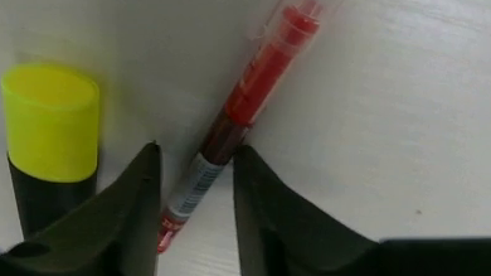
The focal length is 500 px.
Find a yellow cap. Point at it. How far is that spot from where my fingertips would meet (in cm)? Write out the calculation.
Where the fingertips would meet: pixel (197, 152), depth ≈ 14.9 cm
Yellow cap: pixel (50, 100), depth ≈ 13.1 cm
Forward = object depth - fingertip depth = 13.1 - 14.9 = -1.8 cm
Right of the fingertips ≈ -3.9 cm
Down from the fingertips ≈ -1.6 cm
Distance = √(forward² + right² + down²) = √((-1.8)² + (-3.9)² + (-1.6)²) = 4.6 cm
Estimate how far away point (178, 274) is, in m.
0.200
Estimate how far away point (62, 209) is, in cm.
15.8
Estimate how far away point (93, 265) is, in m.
0.063
